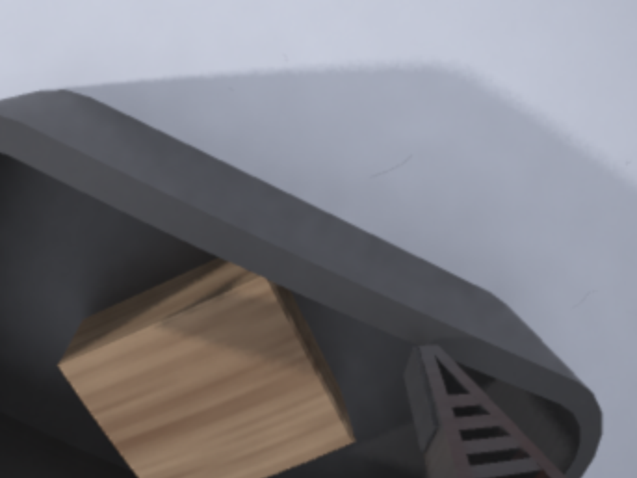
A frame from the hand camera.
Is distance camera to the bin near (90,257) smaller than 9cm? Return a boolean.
false
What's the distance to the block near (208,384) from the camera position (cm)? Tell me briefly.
The depth of the block near (208,384) is 13.4cm.
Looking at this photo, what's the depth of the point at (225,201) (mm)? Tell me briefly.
From where the picture was taken, the point at (225,201) is about 112mm away.
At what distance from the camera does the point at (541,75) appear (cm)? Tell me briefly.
The point at (541,75) has a depth from the camera of 15.3cm.
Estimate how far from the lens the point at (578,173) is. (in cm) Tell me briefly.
Seen from the camera, the point at (578,173) lies at a depth of 16.3cm.
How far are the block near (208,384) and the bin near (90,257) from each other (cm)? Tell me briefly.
Straight-line distance, the block near (208,384) to the bin near (90,257): 4.8cm.
